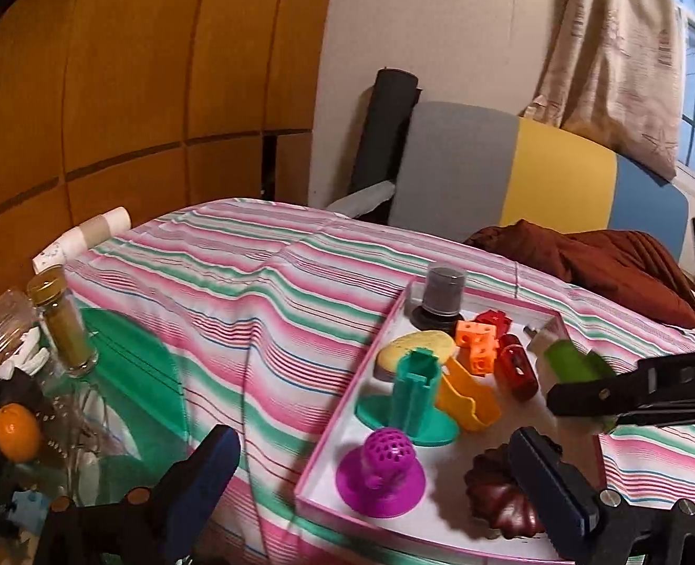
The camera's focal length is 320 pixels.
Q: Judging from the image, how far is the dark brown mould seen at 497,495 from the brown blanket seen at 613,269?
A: 572 mm
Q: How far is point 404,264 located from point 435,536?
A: 384 mm
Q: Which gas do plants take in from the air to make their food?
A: Carbon dioxide
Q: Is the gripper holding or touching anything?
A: A dark gripper on the right seems to be holding a green and whitish object over the tray.
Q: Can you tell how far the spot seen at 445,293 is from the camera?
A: 312 mm
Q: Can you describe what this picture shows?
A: Dark robot grippers reach over a bed or table with a striped cloth, where a pink-edged white tray holds a mix of colourful small objects.
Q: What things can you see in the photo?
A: There is a striped cloth, a tray of colourful objects, a jar with a gold lid, an orange round object, a paper-like roll, a brown cloth, a curtain and black grippers.
